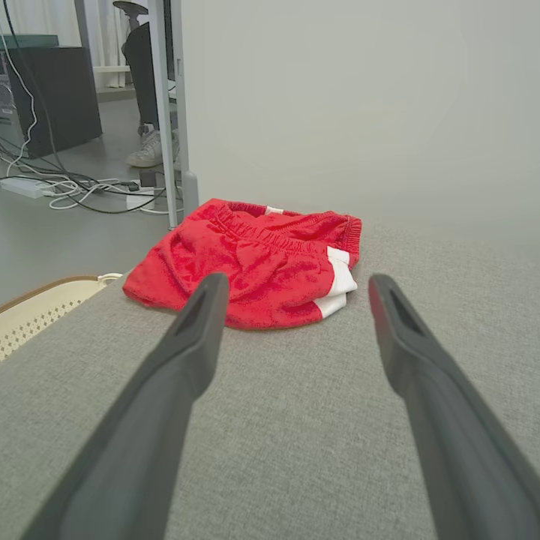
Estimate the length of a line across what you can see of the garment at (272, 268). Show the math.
Physical size: about 18.3 cm
Opposite edges: (146, 255), (353, 277)
Size in the image = sqrt((353 - 146)^2 + (277 - 255)^2) = 208 px
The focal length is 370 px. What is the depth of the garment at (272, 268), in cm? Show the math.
Depth = focal length * physical size / size in the image = 370 * 18.3 / 208 = 32.6 cm
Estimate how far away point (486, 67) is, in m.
0.625
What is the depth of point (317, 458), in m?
0.205
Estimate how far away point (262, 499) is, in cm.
18.7
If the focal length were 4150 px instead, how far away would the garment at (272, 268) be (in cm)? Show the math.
Depth = focal length * physical size / size in the image = 4150 * 18.3 / 208 = 365.1 cm
